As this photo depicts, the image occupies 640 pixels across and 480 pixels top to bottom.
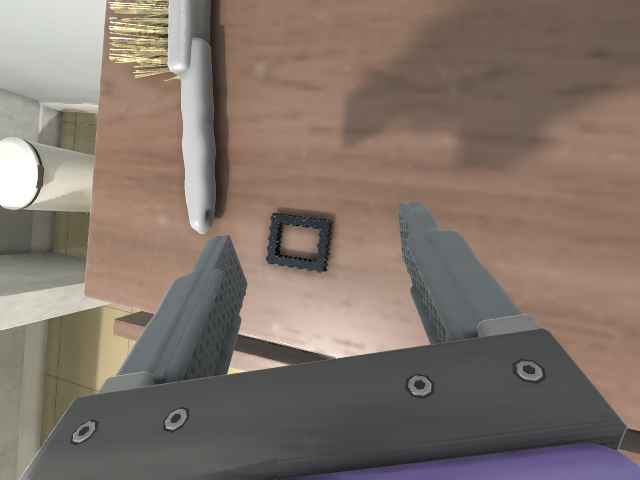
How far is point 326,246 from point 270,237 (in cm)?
4.5

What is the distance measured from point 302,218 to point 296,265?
0.04m

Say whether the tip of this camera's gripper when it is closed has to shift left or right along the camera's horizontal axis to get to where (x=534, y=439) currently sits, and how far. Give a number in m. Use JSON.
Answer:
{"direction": "right", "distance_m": 0.031}

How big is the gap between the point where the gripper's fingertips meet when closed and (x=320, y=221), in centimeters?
10.2

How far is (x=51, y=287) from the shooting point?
107.6cm

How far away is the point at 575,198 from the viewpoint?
21.5 centimetres

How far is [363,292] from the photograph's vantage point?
0.26m

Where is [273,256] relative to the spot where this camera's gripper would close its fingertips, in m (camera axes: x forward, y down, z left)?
(0.112, 0.010, 0.035)

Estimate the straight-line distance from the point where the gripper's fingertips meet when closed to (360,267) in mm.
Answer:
107

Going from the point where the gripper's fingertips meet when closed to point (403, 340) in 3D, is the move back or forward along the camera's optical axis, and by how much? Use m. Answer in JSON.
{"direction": "forward", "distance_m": 0.094}

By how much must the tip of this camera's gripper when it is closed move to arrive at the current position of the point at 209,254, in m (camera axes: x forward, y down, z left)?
(-0.018, 0.003, 0.043)

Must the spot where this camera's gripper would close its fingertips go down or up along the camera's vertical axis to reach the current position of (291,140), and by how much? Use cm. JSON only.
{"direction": "up", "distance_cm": 8.0}

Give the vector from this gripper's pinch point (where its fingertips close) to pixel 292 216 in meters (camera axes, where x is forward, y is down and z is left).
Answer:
(0.107, -0.021, 0.020)

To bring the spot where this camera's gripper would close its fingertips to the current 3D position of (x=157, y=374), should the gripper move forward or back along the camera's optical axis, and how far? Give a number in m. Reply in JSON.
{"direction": "back", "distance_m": 0.068}

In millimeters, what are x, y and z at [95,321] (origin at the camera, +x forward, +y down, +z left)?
(1571, 374, 1029)

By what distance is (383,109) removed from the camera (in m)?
0.25

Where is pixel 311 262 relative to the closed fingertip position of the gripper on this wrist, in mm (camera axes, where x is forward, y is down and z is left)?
(103, 14, 5)

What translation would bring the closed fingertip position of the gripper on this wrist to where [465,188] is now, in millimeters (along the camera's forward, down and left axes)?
(79, -38, -100)

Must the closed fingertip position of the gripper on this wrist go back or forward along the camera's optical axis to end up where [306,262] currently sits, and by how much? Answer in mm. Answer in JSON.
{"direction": "forward", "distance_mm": 104}

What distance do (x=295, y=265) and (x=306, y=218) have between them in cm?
3.7
